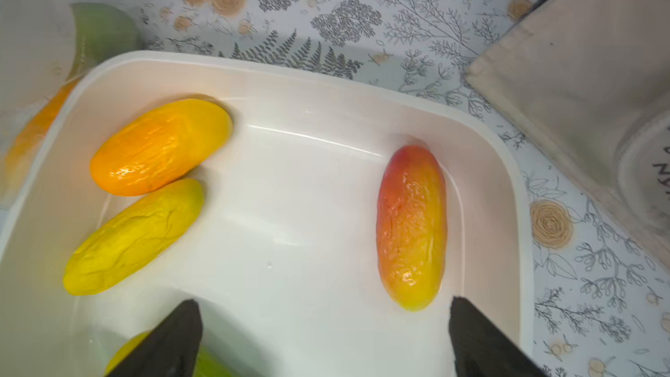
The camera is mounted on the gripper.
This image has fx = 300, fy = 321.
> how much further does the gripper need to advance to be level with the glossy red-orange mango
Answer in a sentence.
In the pointing direction, the distance still to close between the jaws and the glossy red-orange mango is 11.5 centimeters.
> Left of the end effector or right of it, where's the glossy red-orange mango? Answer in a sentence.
Compared with the jaws, the glossy red-orange mango is off to the right.
